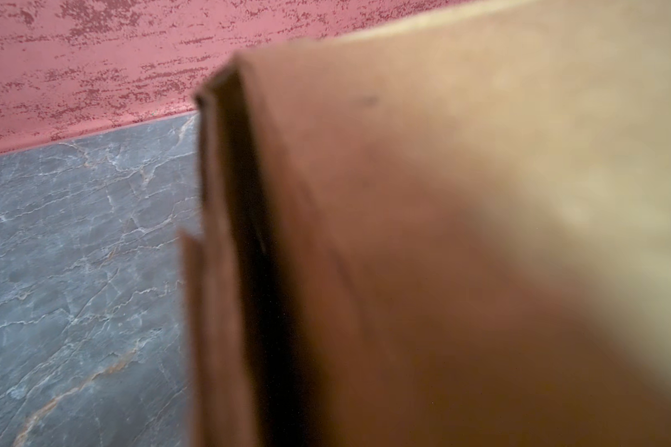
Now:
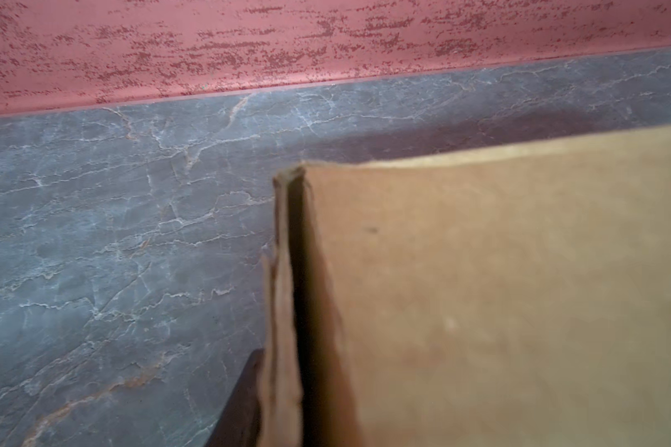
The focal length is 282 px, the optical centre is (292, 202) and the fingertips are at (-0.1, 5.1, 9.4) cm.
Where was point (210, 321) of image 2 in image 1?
[177, 306]
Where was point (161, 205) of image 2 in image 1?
[122, 219]
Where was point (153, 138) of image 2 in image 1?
[109, 163]
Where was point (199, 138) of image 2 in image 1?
[152, 158]
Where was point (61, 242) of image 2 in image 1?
[32, 266]
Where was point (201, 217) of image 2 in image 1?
[161, 223]
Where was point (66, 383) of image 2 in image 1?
[51, 382]
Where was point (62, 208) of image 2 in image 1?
[28, 237]
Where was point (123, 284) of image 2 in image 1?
[95, 291]
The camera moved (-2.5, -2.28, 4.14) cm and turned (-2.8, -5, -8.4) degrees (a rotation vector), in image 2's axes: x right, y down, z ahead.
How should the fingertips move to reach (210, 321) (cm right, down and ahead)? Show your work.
In image 1: (177, 306)
Lens distortion: small
Corrected for the turn = (177, 306) rotated by (2.8, 5, 8.4) degrees = (194, 272)
Parallax in y = 272 - 321 = -49 px
Pixels from centre = 272 - 202 = 70 px
Depth = (focal length × move down - pixels from centre × move ahead) / parallax = (282 × (-2.28) - 70 × 4.14) / (-49) = (-642.96 - 289.8) / (-49) = -932.76 / (-49) = 19.0 cm
Right of the camera ≈ -5.6 cm
Down from the camera ≈ 7.5 cm
From the fingertips = (right, down, depth) - fingertips = (-5.6, 7.5, 19.0) - (-0.1, 5.1, 9.4) = (-5.5, 2.4, 9.6) cm
Would closing now pinch that exact spot? no
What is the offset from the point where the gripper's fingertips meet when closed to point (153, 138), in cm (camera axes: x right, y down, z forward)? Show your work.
In image 1: (109, 163)
Lens distortion: small, but non-square pixels can throw off triangulation
Depth by eye ≈ 28.3 cm
Right of the camera ≈ -14.1 cm
Down from the camera ≈ -6.1 cm
From the fingertips = (right, down, depth) - fingertips = (-14.1, -6.1, 28.3) - (-0.1, 5.1, 9.4) = (-14.0, -11.2, 18.9) cm
Would closing now pinch that exact spot? no
